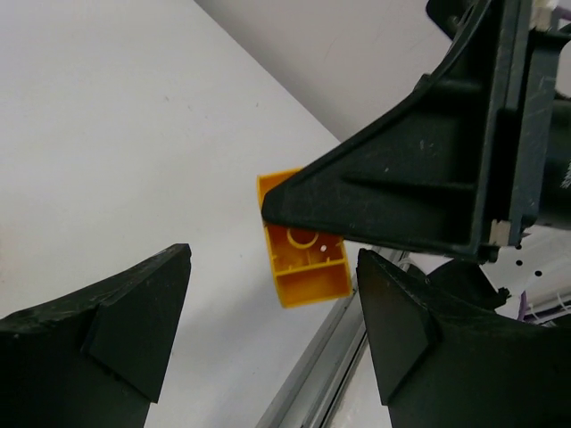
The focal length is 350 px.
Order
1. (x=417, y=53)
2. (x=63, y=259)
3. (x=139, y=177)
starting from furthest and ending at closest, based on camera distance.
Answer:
(x=417, y=53), (x=139, y=177), (x=63, y=259)

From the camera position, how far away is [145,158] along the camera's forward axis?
18.07 inches

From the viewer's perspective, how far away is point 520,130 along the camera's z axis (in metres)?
0.126

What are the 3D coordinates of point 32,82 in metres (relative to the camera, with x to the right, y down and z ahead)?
(-0.318, -0.170, 0.436)

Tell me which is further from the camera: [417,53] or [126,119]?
[417,53]

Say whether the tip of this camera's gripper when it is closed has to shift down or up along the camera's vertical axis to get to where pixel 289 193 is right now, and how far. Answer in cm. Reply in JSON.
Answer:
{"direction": "up", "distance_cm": 2.6}

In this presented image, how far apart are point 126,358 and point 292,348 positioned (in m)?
0.341

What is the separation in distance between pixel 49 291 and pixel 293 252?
11.00 inches

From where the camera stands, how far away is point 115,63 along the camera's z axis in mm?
533

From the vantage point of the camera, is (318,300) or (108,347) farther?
(318,300)

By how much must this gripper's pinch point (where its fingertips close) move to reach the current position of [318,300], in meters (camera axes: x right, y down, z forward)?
(0.021, 0.019, 0.002)

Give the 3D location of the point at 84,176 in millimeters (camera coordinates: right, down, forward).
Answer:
(-231, -46, 399)

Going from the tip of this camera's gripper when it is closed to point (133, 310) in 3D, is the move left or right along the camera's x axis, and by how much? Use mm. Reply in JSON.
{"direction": "left", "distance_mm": 36}

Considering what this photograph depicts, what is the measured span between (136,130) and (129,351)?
0.443m

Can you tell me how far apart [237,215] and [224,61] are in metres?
0.382

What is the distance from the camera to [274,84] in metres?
0.750

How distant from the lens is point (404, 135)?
5.36 inches

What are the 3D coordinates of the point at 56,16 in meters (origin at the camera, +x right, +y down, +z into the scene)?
(-0.348, -0.306, 0.528)

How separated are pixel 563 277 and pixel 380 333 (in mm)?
758

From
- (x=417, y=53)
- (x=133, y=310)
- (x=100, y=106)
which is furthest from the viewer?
(x=417, y=53)

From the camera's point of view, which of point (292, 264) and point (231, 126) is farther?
point (231, 126)

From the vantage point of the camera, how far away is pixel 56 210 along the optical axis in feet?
1.184

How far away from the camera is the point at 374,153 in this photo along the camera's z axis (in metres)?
0.137

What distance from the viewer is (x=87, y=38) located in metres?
0.533

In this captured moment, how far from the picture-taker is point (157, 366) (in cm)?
11.6

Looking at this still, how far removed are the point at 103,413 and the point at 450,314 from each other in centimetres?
8.5

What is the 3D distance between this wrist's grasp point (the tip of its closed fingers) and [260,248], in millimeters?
325
